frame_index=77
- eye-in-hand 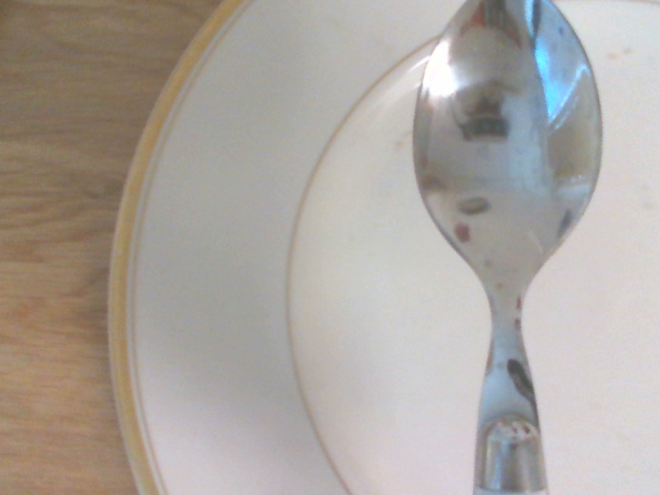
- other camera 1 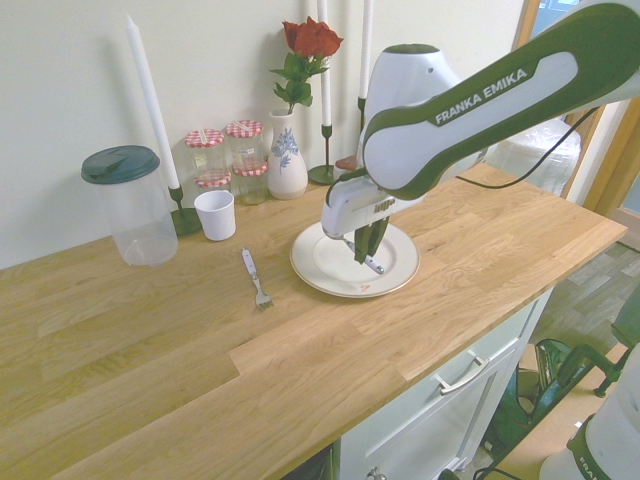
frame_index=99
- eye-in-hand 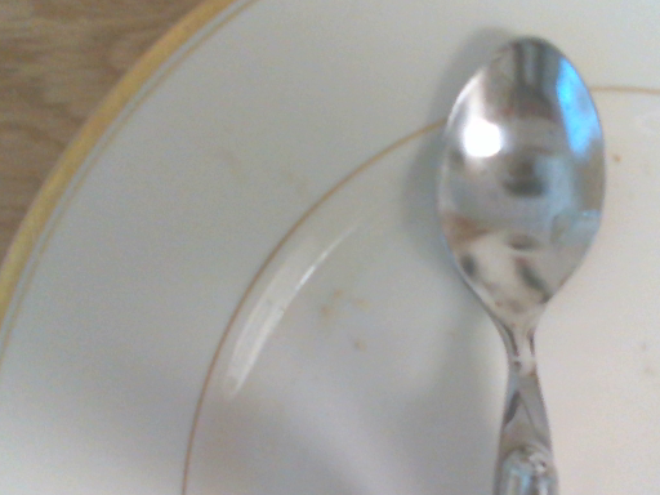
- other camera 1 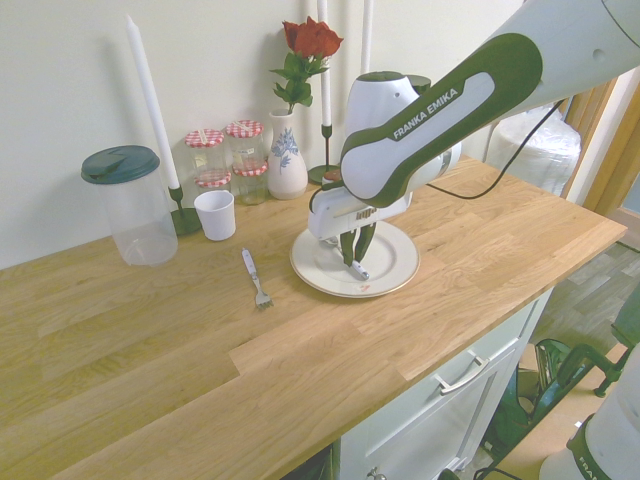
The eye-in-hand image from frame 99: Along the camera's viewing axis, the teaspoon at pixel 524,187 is 16.0 cm out.
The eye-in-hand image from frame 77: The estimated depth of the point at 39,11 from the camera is 22.7 cm.
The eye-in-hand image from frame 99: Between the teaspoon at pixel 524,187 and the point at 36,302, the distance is 10.4 cm.
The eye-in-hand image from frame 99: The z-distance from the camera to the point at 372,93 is 16.8 cm.
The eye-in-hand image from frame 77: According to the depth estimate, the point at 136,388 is 19.4 cm from the camera.
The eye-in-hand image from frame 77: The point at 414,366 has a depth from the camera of 20.5 cm.
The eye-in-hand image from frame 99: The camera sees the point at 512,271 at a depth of 16.0 cm.
